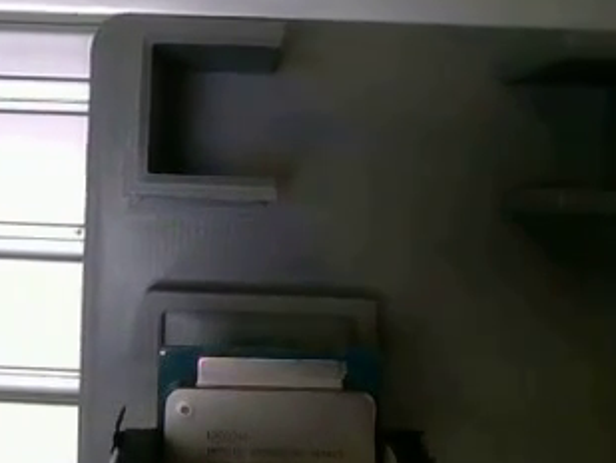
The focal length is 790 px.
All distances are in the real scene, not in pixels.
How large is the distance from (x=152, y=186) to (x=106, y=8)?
6.8cm

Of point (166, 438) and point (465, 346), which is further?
point (465, 346)

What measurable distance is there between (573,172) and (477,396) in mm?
64

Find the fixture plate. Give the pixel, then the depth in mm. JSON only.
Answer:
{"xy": [465, 230], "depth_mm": 213}

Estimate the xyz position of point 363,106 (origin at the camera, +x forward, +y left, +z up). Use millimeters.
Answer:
(208, -14, 33)

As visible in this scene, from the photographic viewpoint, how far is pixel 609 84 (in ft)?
0.683

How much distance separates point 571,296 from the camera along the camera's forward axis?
8.54 inches

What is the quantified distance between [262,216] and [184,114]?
3.3cm

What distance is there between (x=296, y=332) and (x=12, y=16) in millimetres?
113

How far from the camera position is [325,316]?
19.9 centimetres

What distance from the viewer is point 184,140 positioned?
203mm

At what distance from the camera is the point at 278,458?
156 millimetres

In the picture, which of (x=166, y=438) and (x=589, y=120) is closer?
(x=166, y=438)

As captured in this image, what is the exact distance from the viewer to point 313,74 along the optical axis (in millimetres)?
207

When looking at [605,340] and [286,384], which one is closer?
[286,384]

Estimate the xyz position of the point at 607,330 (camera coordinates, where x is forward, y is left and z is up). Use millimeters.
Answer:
(219, -78, -26)

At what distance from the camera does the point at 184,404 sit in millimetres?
154

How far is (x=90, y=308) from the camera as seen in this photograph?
20.2 centimetres
